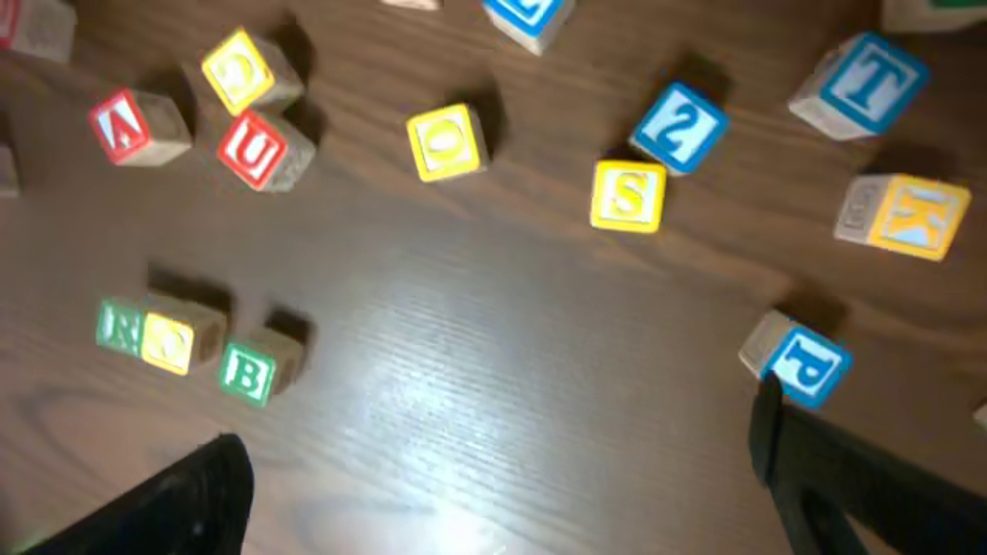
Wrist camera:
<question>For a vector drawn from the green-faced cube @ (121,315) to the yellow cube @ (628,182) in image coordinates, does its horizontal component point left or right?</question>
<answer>right</answer>
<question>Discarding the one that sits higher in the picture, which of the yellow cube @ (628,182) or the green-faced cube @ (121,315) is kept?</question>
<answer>the green-faced cube</answer>
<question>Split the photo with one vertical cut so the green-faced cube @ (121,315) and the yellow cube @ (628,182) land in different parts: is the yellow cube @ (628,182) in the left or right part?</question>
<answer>right</answer>
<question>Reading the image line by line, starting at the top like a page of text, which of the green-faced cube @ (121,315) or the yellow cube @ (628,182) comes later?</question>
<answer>the green-faced cube</answer>
